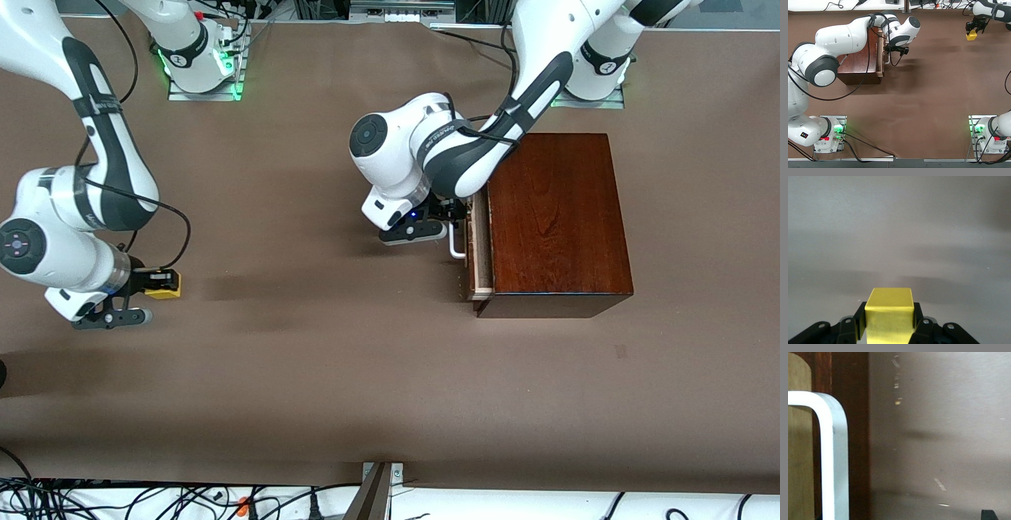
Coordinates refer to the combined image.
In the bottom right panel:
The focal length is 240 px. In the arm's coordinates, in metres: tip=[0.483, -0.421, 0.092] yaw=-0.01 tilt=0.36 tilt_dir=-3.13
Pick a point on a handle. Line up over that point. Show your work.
Handle: pixel (833, 478)
Spot straight below the gripper: (949, 473)
Offset right in the image ≈ -0.018 m
Offset up in the image ≈ 0.040 m, ignoring height (the point only appears below the landing spot because of the viewpoint)
Image right, in the arm's axes = (cos(yaw), sin(yaw)) = (cos(-0.01), sin(-0.01)) = (1.000, -0.010)
Image up, in the arm's axes = (-sin(yaw), cos(yaw)) = (0.010, 1.000)
Move = offset right · image right + offset up · image up = -0.018 · (1.000, -0.010) + 0.040 · (0.010, 1.000) = (-0.018, 0.040) m
New position = tip + move = (0.483, -0.421) + (-0.018, 0.040) = (0.465, -0.381) m
Distance to move = √((-0.018)² + 0.040²) = 0.044 m
Lined up before moving (within 0.02 m)? 0.044 ≥ 0.02, so no
